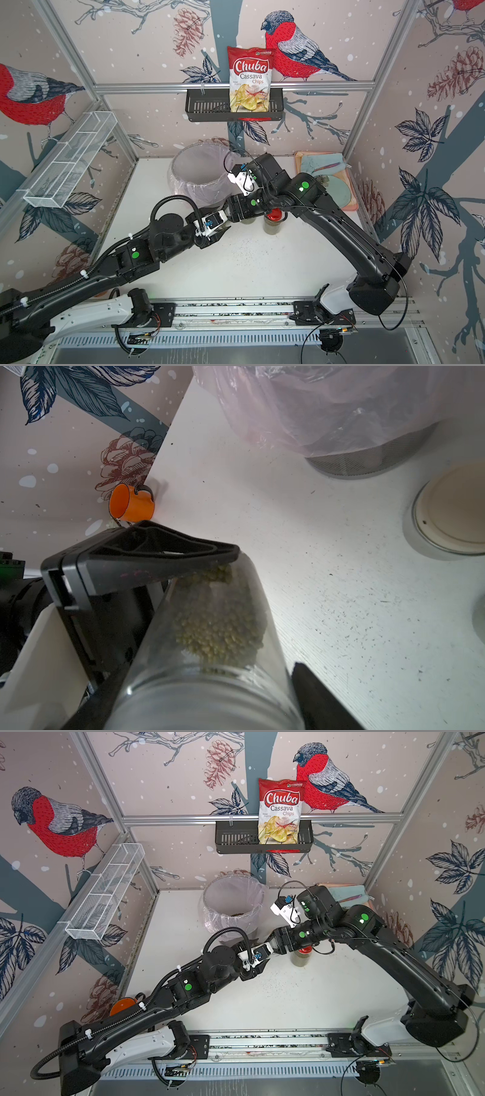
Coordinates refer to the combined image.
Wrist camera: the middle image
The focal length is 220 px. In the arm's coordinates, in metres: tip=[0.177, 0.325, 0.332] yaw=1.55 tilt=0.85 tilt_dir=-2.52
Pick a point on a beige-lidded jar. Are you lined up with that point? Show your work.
Beige-lidded jar: pixel (472, 508)
Spot straight below the gripper: (325, 614)
Error right in the picture ≈ 0.143 m
Error up in the picture ≈ 0.103 m
Picture right, in the arm's axes = (cos(yaw), sin(yaw)) = (cos(1.55), sin(1.55)) = (0.021, 1.000)
Picture up, in the arm's axes = (-sin(yaw), cos(yaw)) = (-1.000, 0.021)
Move = error right × picture right + error up × picture up = 0.143 × (0.021, 1.000) + 0.103 × (-1.000, 0.021) = (-0.100, 0.145) m
New position = tip + move = (0.177, 0.325) + (-0.100, 0.145) = (0.077, 0.470) m
Length of the move = √((-0.100)² + 0.145²) = 0.176 m
Lined up (within 0.02 m)? 0.176 ≥ 0.02, so no
